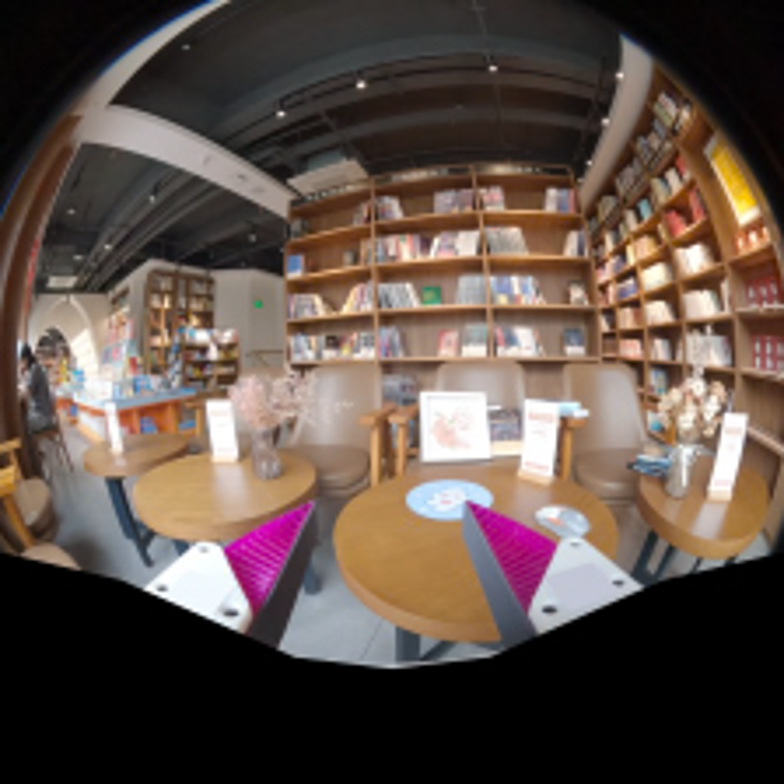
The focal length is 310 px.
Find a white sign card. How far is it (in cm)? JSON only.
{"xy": [456, 425], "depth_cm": 124.9}
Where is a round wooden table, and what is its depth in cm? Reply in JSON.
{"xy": [379, 568], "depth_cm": 43.6}
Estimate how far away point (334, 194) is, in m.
2.262
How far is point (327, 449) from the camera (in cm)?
141.9
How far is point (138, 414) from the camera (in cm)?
216.8
